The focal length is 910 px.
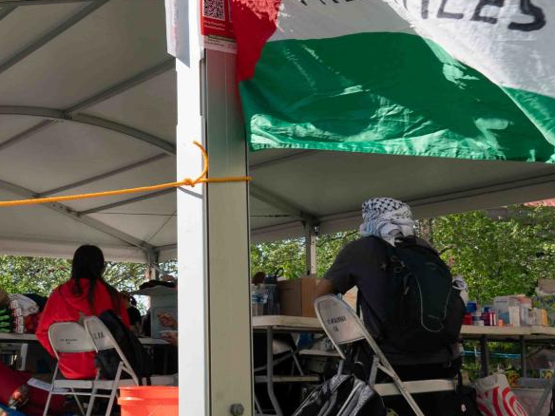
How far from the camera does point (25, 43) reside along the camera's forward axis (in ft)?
26.5

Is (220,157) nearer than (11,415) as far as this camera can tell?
Yes

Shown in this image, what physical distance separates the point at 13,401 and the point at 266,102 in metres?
5.25

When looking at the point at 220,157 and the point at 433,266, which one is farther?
the point at 433,266

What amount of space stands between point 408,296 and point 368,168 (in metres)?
6.29

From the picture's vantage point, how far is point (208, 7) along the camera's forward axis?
2.93 metres

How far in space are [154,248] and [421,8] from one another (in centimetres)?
1313

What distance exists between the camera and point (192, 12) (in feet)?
9.71

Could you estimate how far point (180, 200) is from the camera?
2.87m

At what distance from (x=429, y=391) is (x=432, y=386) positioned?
110 millimetres

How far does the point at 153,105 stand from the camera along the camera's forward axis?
9878 mm

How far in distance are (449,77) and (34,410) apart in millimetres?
5772

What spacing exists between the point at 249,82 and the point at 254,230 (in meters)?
10.7

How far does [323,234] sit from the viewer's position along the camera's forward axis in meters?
13.2

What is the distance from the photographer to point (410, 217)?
5.03 meters

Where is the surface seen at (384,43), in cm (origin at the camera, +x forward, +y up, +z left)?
(280, 50, -32)

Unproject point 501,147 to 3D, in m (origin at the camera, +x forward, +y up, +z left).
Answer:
(2.64, 0.17, -0.62)

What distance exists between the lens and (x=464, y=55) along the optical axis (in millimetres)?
2468

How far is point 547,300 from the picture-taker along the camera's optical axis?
25.8 feet

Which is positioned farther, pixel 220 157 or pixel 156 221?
pixel 156 221

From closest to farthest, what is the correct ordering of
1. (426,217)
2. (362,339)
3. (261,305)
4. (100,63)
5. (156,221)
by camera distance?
(362,339)
(261,305)
(100,63)
(426,217)
(156,221)

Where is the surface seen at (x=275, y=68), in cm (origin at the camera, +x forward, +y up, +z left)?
(290, 44, 1)

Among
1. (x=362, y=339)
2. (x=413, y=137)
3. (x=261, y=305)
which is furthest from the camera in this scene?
(x=261, y=305)
